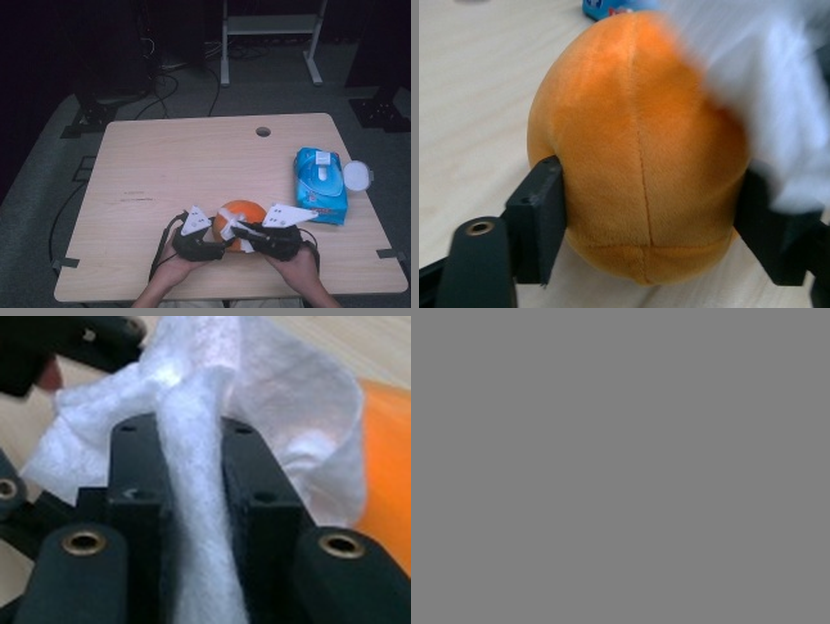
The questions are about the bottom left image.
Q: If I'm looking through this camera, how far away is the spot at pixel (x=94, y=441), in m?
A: 0.111 m
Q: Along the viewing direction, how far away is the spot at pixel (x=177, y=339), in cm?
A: 12.4 cm
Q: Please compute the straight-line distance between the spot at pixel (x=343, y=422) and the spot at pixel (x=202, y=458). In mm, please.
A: 49 mm
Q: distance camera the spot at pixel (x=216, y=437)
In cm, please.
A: 9.3 cm
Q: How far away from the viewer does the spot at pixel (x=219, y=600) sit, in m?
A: 0.078 m
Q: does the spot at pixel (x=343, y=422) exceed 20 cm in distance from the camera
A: no
